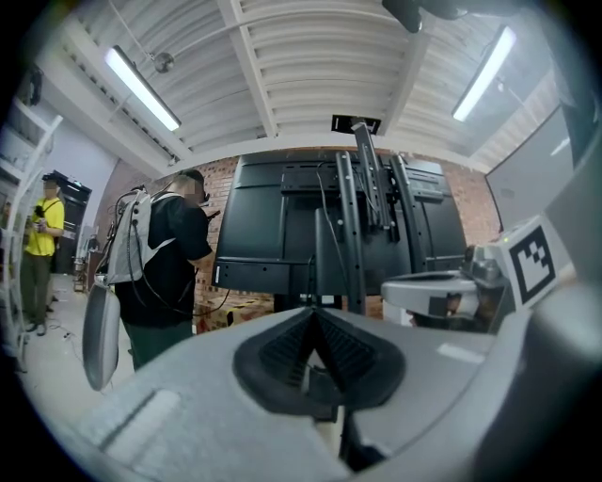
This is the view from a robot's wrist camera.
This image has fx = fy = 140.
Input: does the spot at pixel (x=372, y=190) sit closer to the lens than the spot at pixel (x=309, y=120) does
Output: Yes
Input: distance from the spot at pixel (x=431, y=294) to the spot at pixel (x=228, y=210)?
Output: 25.9 inches
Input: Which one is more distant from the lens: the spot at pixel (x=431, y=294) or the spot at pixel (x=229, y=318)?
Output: The spot at pixel (x=229, y=318)
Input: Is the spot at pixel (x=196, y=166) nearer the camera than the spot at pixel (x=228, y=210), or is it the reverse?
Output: The spot at pixel (x=228, y=210)
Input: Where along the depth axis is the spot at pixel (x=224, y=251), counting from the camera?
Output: 19.6 inches
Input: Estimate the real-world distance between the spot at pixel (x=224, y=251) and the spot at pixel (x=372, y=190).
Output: 23.0 inches
